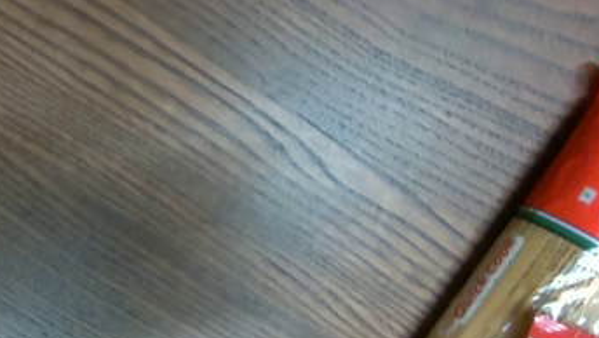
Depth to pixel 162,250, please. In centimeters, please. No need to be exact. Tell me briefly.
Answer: The camera is separated from pixel 162,250 by 23 cm.
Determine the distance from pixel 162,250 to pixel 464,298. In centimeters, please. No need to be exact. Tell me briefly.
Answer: In the real scene, pixel 162,250 and pixel 464,298 are separated by 13 cm, point to point.
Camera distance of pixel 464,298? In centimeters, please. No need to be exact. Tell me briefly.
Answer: In camera coordinates, pixel 464,298 has a depth of 25 cm.
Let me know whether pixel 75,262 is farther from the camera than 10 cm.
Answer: Yes
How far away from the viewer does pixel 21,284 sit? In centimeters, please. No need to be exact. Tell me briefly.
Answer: From the lens, pixel 21,284 is about 22 cm away.
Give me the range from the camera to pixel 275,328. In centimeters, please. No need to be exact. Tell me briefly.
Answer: Relative to the camera, pixel 275,328 sits at a depth of 24 cm.
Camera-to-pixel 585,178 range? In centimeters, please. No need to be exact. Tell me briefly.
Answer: Relative to the camera, pixel 585,178 sits at a depth of 24 cm.
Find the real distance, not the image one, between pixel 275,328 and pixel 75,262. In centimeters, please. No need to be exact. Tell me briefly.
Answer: The 3D distance between pixel 275,328 and pixel 75,262 comes to 9 cm.
